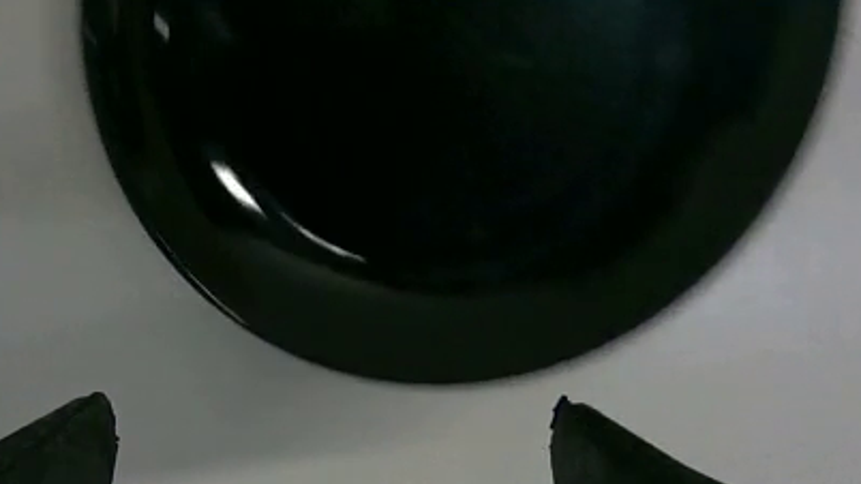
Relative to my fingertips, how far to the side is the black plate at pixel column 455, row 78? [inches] 1.0 inches to the right.
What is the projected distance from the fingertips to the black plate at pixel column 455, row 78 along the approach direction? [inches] 2.7 inches.
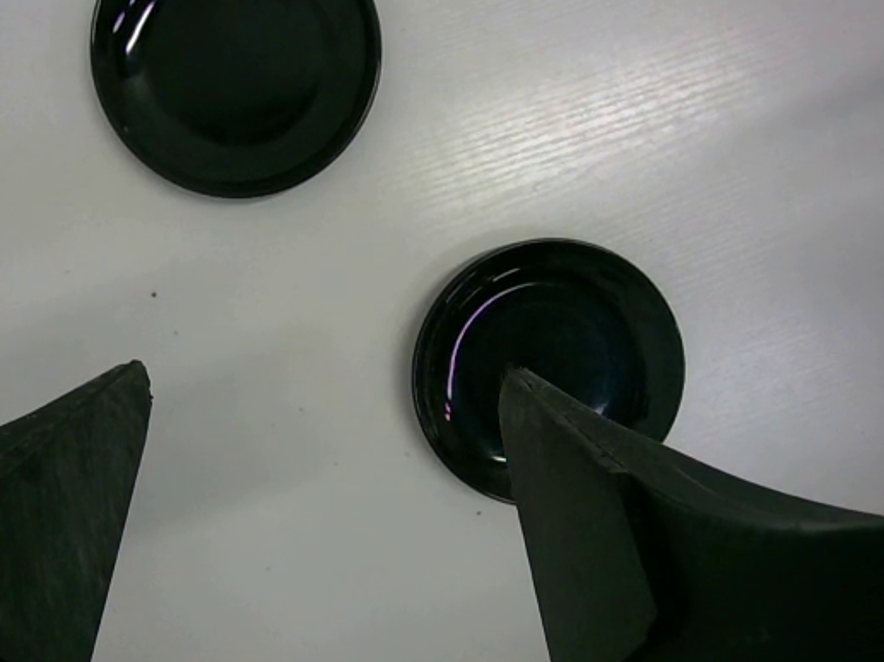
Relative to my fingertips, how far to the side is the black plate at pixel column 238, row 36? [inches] 2.1 inches to the left.
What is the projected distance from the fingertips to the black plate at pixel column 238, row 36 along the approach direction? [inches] 9.9 inches.
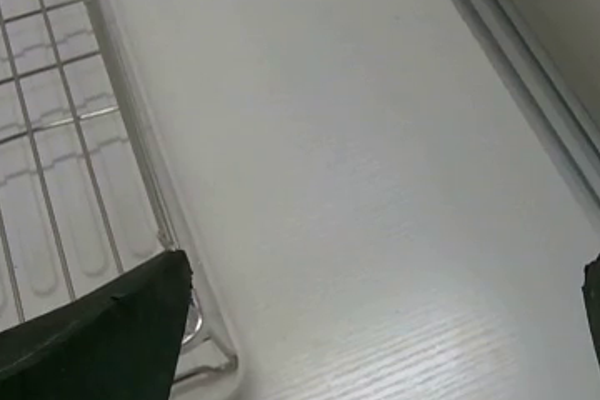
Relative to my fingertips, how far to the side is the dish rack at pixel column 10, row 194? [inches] 8.9 inches to the left.
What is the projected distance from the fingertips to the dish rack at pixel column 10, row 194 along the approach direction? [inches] 6.4 inches.
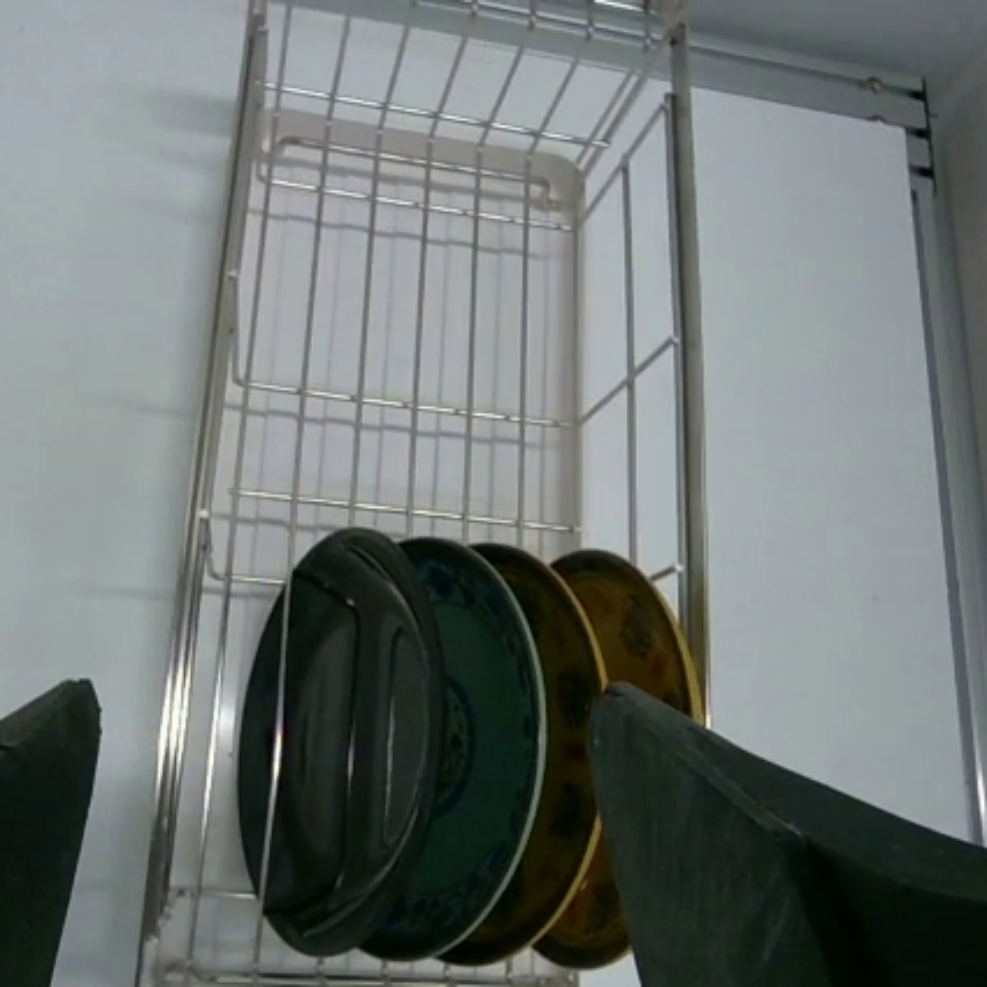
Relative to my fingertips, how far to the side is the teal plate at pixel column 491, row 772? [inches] 1.8 inches to the right.
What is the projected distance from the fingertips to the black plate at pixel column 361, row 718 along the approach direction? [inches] 3.9 inches.
